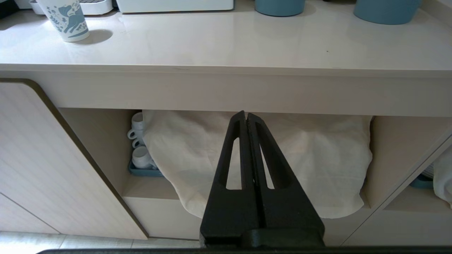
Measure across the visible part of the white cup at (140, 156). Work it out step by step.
Actual size ≈ 7.5 cm
Opposite edges: (136, 148), (146, 167)
Size in pixels = √((146 - 136)² + (167 - 148)²) = 21 px
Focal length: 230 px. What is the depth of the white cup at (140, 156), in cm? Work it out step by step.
Depth = focal length × actual size / size in pixels = 230 × 7.5 / 21 = 82.1 cm
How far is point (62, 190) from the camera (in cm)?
72.2
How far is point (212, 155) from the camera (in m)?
0.711
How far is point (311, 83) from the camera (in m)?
0.391
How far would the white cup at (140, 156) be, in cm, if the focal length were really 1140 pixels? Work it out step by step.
Depth = focal length × actual size / size in pixels = 1140 × 7.5 / 21 = 407.1 cm
